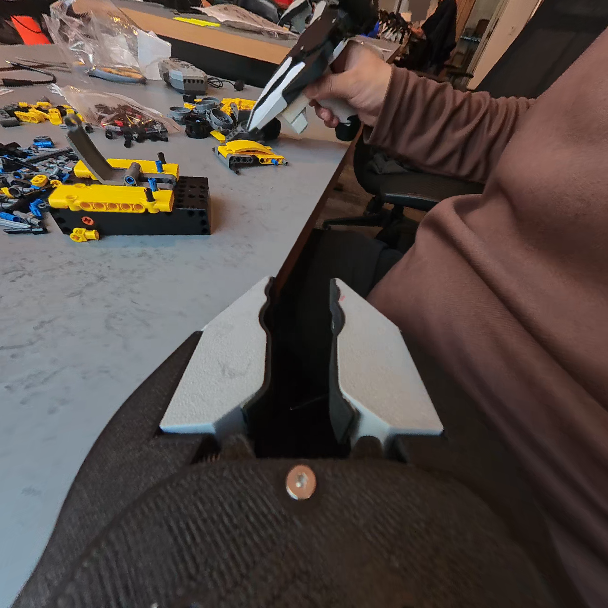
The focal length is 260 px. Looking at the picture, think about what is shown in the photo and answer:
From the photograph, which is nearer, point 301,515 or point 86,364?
point 301,515

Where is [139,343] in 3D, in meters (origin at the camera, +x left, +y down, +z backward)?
(0.094, 0.022, -0.146)

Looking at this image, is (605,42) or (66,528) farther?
(605,42)

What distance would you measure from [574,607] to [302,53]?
0.451 meters

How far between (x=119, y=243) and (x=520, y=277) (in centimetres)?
27.1

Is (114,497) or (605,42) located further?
(605,42)

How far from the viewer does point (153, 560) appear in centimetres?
4.1

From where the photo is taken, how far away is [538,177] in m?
0.154

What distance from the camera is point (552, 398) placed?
0.396 feet

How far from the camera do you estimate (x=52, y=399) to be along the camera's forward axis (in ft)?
0.397

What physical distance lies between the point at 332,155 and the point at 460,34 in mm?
3527

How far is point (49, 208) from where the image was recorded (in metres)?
0.178

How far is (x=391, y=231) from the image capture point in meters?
0.788

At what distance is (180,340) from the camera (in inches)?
5.94

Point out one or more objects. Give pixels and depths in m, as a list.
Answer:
- table [115, 312]: 0.156 m

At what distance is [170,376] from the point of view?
0.076 m

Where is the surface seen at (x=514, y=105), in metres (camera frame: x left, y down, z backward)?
(-0.271, -0.254, -0.327)

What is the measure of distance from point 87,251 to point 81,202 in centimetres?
3.5
